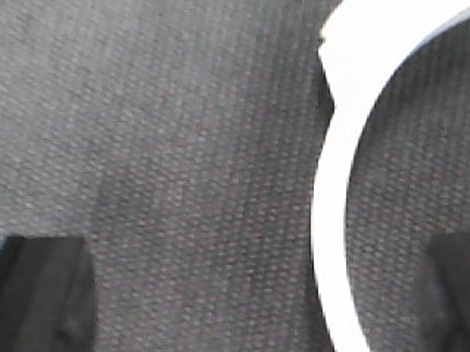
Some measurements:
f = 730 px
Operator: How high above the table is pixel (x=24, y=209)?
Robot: 0.0 cm
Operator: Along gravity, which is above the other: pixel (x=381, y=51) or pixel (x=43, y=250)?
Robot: Pixel (x=43, y=250)
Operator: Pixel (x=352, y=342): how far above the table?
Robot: 2.2 cm
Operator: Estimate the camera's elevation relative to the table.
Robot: 17.1 cm
